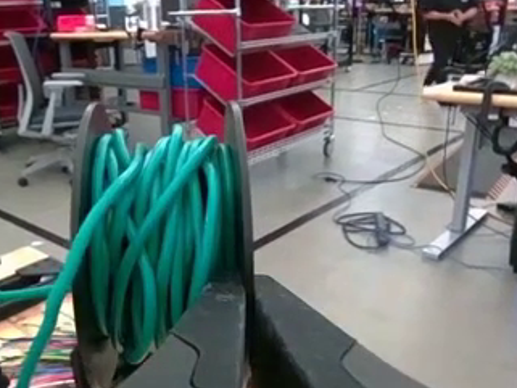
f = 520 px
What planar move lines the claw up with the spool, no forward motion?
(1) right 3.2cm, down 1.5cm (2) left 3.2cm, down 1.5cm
2

